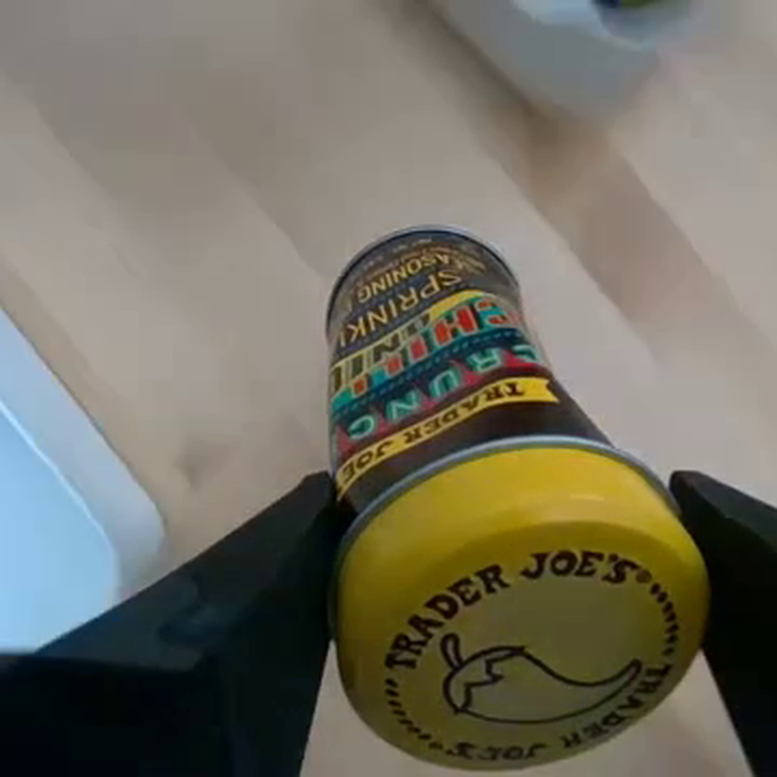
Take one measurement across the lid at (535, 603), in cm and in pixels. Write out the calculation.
Actual span ≈ 4.5 cm
Edges: (338, 653), (703, 562)
Span in the image = √((703 - 338)² + (653 - 562)²) = 376 px
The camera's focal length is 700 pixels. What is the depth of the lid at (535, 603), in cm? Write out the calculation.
Depth = focal length × actual span / span in the image = 700 × 4.5 / 376 = 8.4 cm
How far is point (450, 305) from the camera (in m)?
0.123
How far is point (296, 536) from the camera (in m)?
0.079
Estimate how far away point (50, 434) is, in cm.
22.2
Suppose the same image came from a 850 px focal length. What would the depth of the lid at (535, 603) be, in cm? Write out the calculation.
Depth = focal length × actual span / span in the image = 850 × 4.5 / 376 = 10.2 cm
